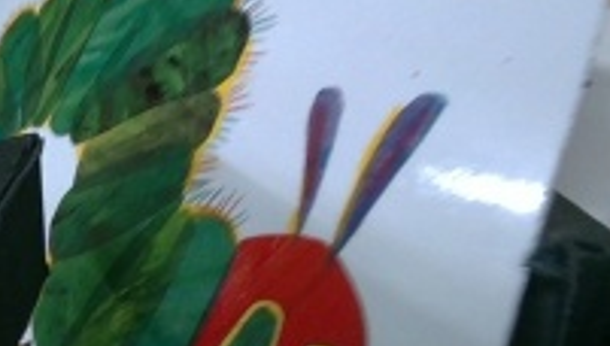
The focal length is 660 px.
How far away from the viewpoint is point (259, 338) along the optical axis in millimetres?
91

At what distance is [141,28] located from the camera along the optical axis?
5.08 inches

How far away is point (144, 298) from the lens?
0.10 metres

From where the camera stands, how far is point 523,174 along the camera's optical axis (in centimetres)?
7.5

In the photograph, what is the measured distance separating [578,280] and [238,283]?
1.74 inches

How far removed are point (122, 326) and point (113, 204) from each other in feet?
0.07

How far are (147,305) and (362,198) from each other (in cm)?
4.0

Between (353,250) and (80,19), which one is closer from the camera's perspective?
(353,250)

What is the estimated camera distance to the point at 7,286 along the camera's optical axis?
0.07 metres

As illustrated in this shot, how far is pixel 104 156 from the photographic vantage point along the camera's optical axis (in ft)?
0.40

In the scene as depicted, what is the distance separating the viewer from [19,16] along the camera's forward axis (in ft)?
0.53

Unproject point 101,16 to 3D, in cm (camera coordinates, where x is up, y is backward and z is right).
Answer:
(3.4, -13.8, -4.5)

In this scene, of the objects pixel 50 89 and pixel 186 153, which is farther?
pixel 50 89

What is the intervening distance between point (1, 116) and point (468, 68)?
11.0cm

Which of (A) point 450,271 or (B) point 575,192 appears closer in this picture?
(A) point 450,271

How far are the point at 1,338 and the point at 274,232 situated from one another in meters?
0.04

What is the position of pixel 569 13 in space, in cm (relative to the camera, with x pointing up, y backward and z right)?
(1.9, -8.4, 3.0)

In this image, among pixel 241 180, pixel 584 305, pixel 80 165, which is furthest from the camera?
pixel 80 165

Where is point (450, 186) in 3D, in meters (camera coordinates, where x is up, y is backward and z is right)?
(-0.001, -0.084, 0.017)

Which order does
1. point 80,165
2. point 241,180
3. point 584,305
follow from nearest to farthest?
point 584,305, point 241,180, point 80,165

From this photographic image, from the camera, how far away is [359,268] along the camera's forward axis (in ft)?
0.28

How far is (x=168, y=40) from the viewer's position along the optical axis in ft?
0.40
